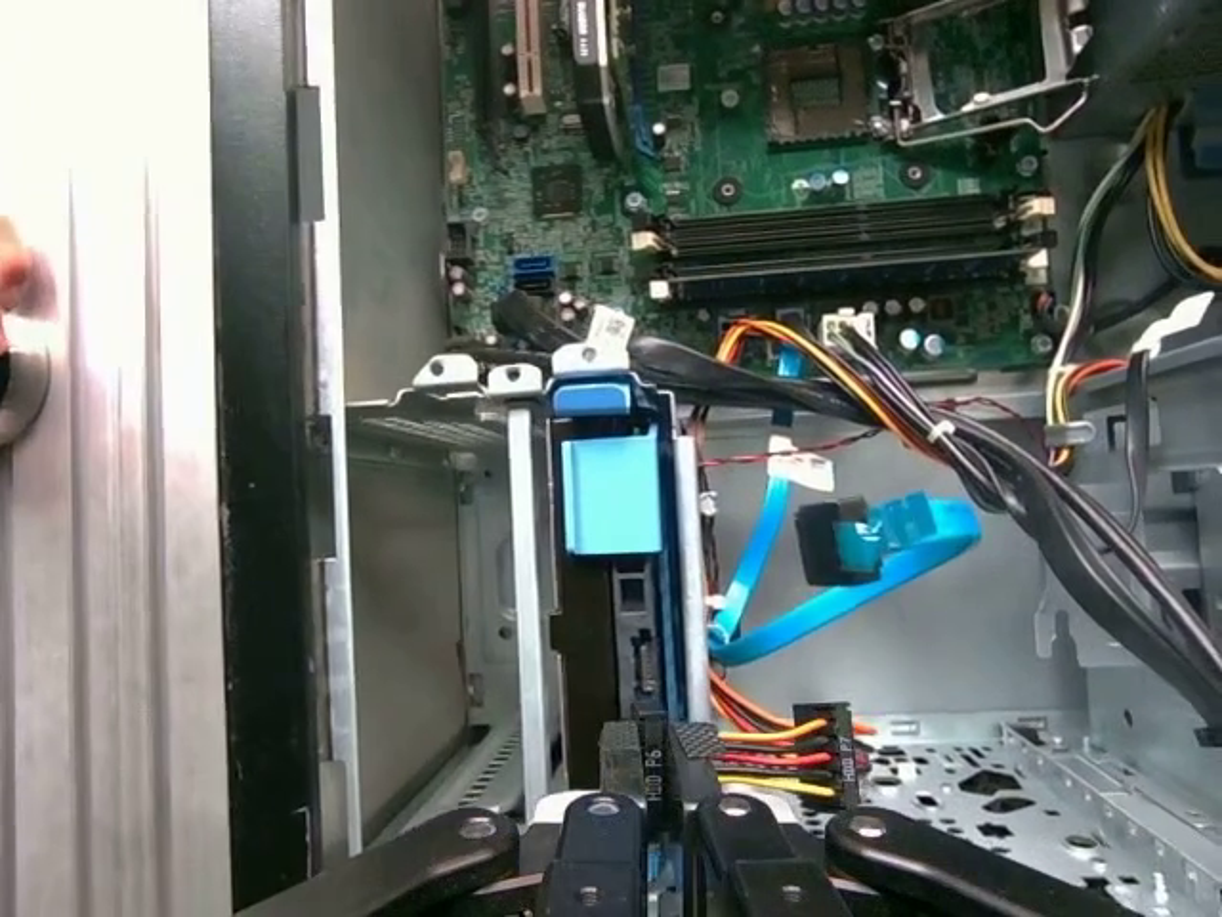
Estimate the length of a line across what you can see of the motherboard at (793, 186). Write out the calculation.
Physical span ≈ 24.3 cm
Endpoints: (447, 186), (1043, 186)
Span in pixels = 1043 - 447 = 596 px
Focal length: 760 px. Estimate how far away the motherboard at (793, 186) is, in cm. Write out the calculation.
Distance = focal length · physical span / span in pixels = 760 · 24.3 / 596 = 31.0 cm
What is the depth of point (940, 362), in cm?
30.1
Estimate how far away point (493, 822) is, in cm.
10.6
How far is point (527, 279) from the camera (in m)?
0.311
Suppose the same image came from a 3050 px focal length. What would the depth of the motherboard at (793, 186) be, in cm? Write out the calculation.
Distance = focal length · physical span / span in pixels = 3050 · 24.3 / 596 = 124.4 cm
